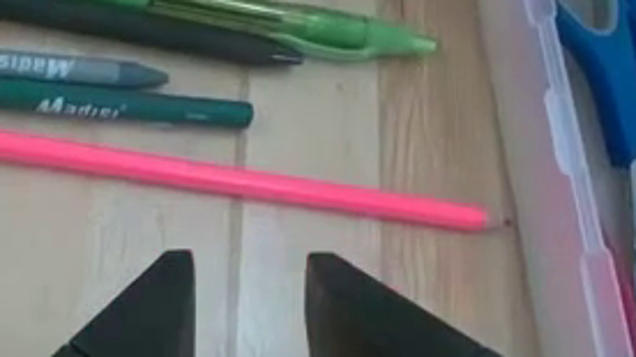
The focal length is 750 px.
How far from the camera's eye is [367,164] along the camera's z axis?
0.780ft

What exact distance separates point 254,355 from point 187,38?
0.09 meters

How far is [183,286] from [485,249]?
0.17 m

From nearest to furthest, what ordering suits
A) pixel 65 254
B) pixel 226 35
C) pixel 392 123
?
pixel 65 254
pixel 226 35
pixel 392 123

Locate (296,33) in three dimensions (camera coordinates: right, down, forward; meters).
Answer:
(-0.008, -0.045, 0.234)

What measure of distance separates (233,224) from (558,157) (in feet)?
0.32

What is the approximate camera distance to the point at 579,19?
0.28 metres

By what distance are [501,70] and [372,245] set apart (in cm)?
7.7

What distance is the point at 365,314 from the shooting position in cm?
8.6

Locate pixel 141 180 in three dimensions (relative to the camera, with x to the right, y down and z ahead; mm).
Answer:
(-48, 1, 201)

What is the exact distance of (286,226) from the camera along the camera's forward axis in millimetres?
218

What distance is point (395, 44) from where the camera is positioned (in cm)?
25.0

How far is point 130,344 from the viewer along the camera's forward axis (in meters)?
0.07

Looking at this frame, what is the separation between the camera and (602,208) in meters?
0.27

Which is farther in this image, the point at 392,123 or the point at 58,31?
the point at 392,123

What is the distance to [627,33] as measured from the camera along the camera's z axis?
0.28 m

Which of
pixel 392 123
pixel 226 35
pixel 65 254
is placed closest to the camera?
pixel 65 254

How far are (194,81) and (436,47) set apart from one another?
0.283ft

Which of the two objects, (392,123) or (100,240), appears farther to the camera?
(392,123)

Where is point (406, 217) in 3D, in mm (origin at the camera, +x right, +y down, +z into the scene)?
(25, 12, 235)

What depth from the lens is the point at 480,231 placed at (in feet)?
0.82

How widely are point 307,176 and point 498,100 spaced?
0.08 metres
